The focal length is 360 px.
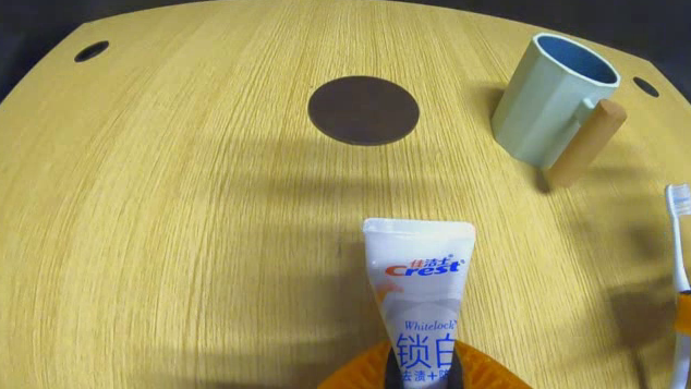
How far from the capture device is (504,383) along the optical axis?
9.2cm

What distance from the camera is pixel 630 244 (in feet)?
0.734

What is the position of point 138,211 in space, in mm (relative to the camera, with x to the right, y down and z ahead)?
(-158, 14, 231)

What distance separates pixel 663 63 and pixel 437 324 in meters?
0.652

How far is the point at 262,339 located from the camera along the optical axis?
18.3 cm

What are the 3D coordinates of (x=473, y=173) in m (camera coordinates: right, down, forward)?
(0.101, -0.019, 0.262)

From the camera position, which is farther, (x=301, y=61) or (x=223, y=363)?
(x=301, y=61)

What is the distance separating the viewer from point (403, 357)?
0.346ft

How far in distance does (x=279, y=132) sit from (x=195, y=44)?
0.207m

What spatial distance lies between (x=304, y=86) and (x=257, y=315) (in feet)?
0.758

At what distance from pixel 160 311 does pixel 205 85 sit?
23.6 cm

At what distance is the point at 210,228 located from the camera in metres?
0.225

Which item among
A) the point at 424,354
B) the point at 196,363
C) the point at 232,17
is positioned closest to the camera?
the point at 424,354

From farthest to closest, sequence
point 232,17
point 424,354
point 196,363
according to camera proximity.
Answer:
point 232,17 > point 196,363 > point 424,354

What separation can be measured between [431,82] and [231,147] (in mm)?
207

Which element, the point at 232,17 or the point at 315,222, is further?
the point at 232,17

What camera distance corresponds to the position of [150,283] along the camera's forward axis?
200mm

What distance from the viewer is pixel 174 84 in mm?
312

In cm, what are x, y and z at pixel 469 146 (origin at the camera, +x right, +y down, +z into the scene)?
(10.4, -4.7, 27.9)

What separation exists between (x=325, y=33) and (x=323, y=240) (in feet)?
0.962

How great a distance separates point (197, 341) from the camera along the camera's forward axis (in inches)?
7.08

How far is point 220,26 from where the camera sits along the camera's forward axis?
14.85 inches
